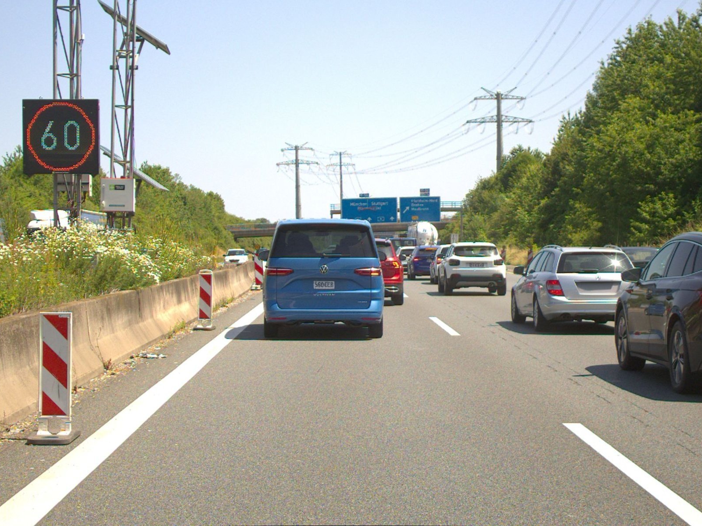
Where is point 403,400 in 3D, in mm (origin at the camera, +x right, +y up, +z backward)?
(502, -1293, -14232)

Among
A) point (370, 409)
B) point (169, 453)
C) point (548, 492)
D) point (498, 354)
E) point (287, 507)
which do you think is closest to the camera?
point (287, 507)

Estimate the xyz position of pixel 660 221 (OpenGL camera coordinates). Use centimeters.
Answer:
(1552, 206, -7555)

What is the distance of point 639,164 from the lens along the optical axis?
79757mm

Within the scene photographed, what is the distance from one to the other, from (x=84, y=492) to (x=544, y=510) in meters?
2.73

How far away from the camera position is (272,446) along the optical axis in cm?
1100

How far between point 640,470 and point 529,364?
844cm

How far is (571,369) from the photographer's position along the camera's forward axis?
58.5ft

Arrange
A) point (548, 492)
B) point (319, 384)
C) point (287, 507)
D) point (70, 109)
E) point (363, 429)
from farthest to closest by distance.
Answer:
point (70, 109), point (319, 384), point (363, 429), point (548, 492), point (287, 507)

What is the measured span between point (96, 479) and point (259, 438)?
224 cm

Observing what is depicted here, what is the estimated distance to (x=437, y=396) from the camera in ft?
48.1

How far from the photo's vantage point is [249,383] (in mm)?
15765

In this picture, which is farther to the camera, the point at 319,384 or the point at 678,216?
the point at 678,216

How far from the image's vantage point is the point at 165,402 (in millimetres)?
13906

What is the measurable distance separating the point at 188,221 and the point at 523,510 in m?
25.4

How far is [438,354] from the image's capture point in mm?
20067

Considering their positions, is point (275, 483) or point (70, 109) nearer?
point (275, 483)

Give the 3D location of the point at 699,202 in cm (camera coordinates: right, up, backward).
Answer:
(1766, 303, -7642)

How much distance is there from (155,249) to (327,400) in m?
12.3

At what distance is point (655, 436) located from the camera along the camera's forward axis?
39.3 feet

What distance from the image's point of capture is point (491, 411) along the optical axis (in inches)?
524

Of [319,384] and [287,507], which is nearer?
[287,507]

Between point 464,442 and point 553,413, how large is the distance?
2.17 meters
